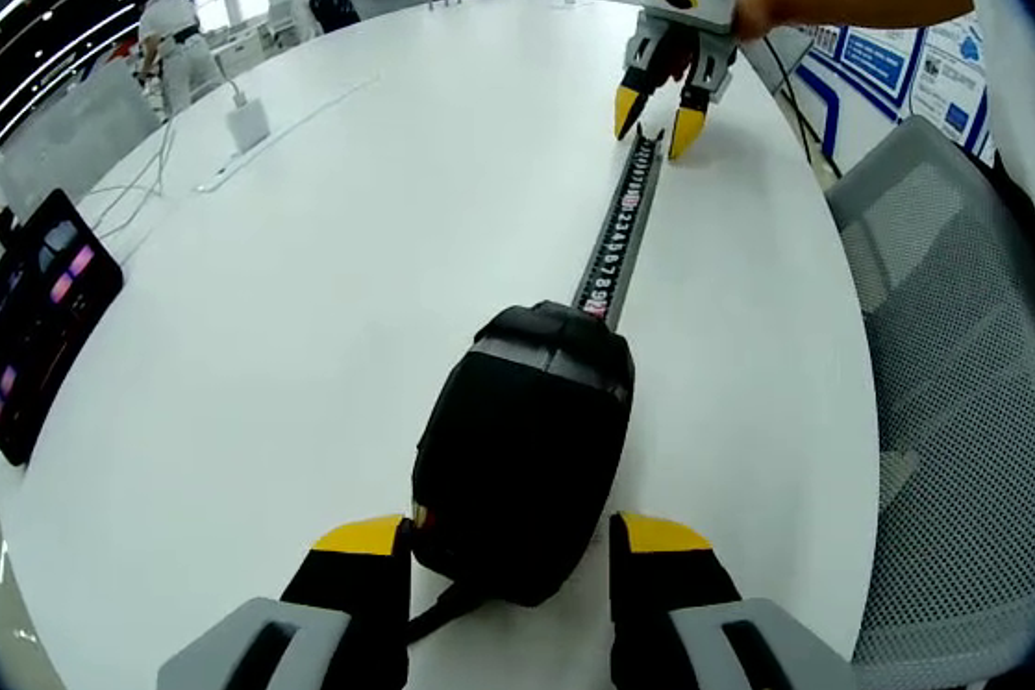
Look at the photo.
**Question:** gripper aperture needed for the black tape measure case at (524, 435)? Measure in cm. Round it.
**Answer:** About 4 cm

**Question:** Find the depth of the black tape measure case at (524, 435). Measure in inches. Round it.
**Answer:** About 3 in

